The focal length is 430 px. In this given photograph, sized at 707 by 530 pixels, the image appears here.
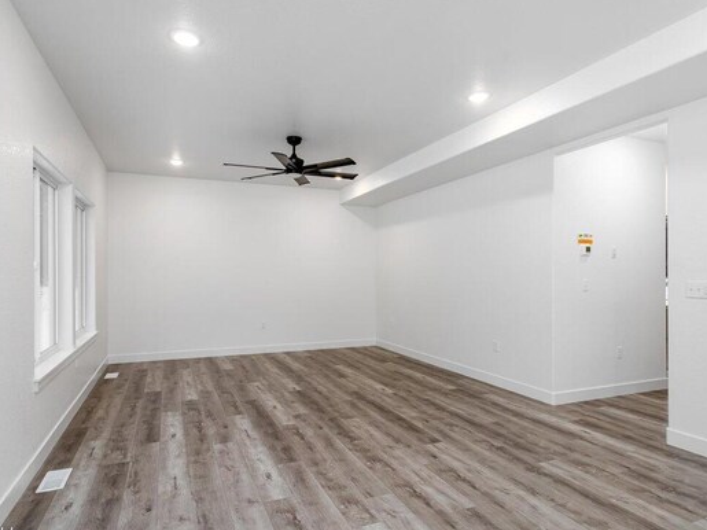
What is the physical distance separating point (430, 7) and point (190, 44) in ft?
5.06

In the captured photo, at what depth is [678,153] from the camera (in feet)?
10.7

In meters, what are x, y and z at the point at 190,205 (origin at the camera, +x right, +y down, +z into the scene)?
(-2.54, -0.92, 6.61)

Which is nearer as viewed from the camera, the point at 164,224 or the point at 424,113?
the point at 424,113

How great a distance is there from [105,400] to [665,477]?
4726 mm

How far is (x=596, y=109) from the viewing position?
132 inches

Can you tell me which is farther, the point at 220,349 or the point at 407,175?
the point at 220,349

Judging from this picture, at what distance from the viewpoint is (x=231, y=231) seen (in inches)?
270

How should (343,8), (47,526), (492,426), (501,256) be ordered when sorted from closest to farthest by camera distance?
(47,526) → (343,8) → (492,426) → (501,256)

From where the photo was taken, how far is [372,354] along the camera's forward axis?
22.5ft

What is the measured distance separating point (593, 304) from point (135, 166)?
234 inches

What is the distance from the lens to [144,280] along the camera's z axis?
20.7 ft

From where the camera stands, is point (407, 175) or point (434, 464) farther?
point (407, 175)

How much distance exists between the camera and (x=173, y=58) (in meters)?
3.00

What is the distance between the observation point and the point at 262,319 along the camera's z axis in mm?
7001

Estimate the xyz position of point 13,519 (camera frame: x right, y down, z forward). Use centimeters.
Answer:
(-174, 130, 212)

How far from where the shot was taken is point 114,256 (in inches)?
242

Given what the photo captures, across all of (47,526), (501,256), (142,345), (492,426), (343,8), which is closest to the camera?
(47,526)

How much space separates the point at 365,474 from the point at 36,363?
2495mm

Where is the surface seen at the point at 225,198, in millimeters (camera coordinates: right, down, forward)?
(-2046, -1059, 6832)

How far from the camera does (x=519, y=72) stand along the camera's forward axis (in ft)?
10.8

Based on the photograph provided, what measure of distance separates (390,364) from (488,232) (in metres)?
2.30

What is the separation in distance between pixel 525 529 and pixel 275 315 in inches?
214
